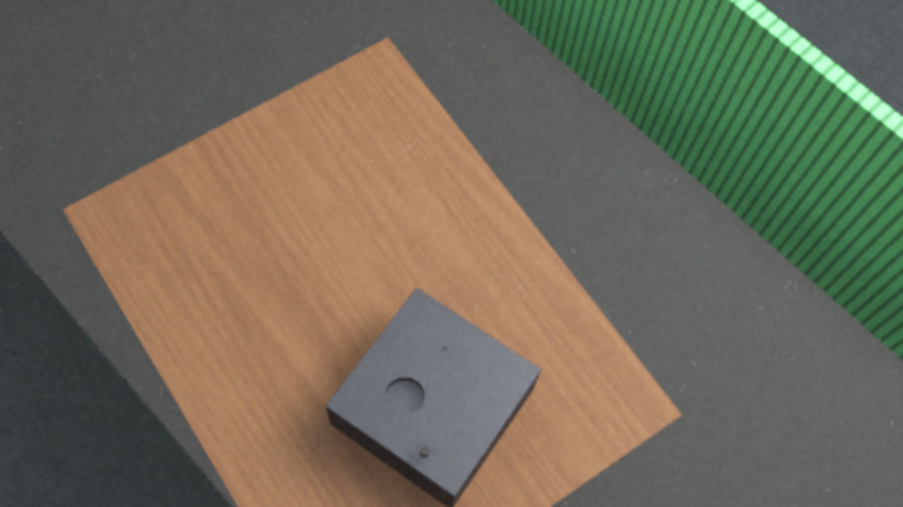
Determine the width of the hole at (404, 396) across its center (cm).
3.8
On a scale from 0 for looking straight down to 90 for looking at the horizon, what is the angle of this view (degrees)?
24
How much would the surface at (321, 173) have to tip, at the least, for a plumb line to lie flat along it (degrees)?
90
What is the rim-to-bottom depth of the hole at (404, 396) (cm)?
1.0
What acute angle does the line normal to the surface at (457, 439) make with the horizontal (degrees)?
90
